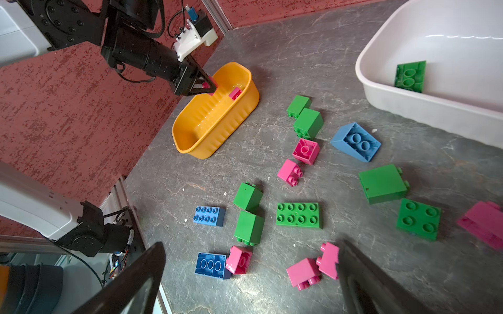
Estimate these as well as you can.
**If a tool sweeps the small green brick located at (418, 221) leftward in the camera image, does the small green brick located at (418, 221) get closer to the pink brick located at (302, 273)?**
yes

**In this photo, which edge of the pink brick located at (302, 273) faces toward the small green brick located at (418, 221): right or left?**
right

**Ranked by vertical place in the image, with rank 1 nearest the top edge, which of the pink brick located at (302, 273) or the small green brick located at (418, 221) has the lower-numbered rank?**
the small green brick

